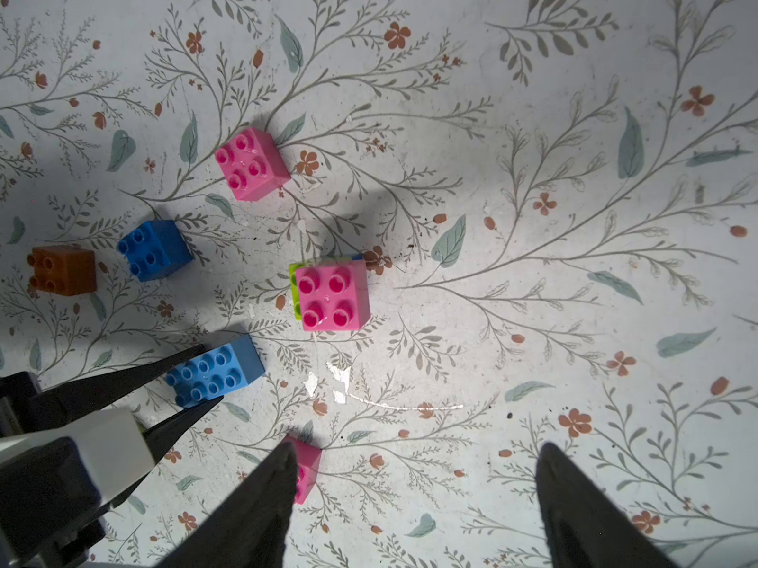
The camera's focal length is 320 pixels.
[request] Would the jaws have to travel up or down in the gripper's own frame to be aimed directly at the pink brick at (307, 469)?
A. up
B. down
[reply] B
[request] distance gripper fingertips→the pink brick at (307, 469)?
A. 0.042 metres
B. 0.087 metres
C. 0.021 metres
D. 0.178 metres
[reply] D
